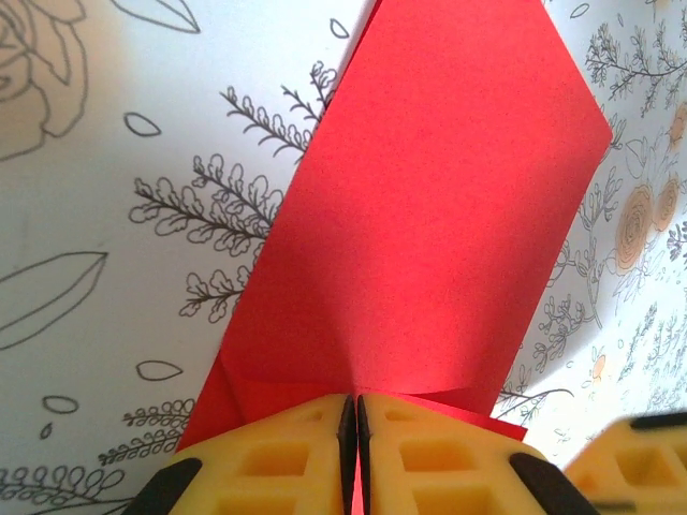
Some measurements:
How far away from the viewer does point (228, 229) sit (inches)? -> 2.7
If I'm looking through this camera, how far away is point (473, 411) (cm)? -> 12.9
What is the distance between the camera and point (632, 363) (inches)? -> 9.0
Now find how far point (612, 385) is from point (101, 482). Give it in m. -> 0.234
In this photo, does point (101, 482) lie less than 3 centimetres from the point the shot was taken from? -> Nope.
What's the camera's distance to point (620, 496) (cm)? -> 9.3
